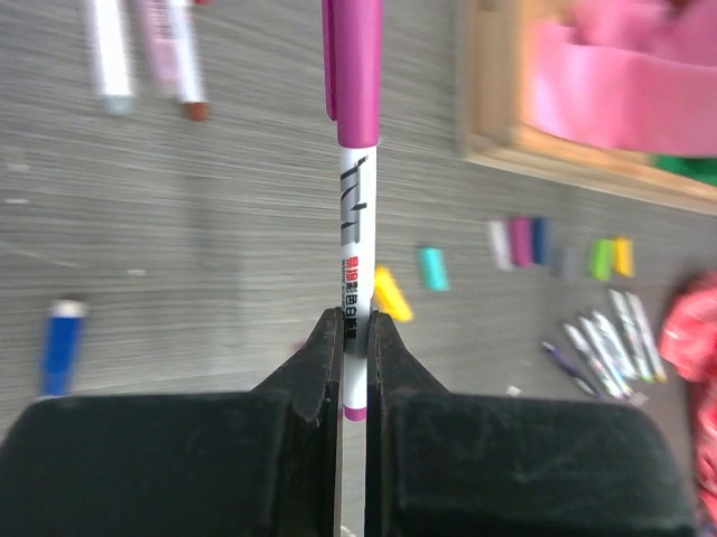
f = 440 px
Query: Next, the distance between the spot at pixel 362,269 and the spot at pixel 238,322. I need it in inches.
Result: I get 5.3 in.
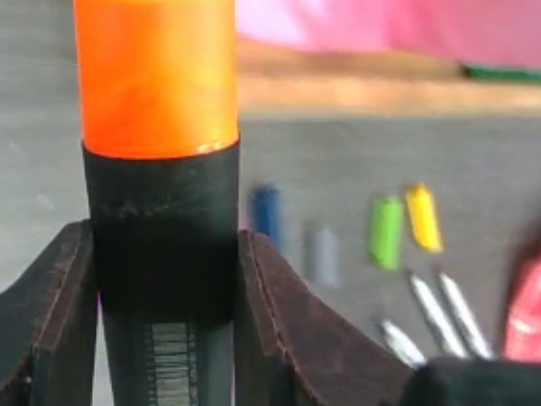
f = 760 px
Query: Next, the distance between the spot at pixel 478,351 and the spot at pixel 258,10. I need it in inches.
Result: I get 11.9 in.
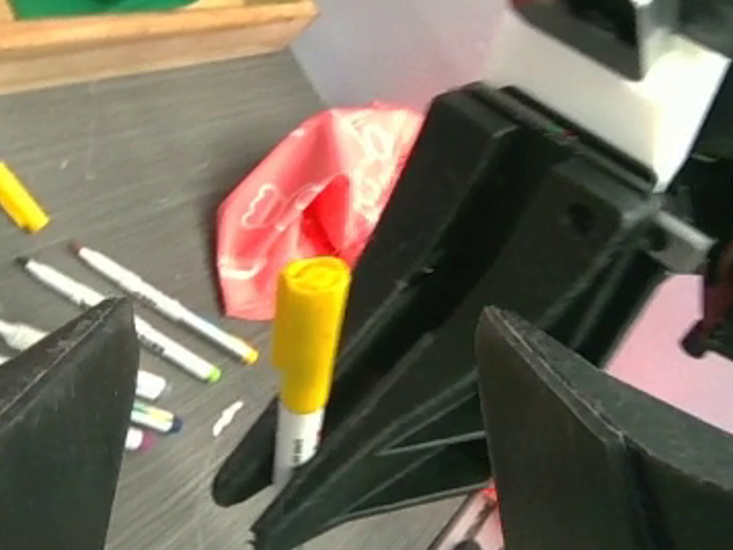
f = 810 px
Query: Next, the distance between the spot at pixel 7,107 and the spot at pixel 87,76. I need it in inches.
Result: I get 2.7 in.
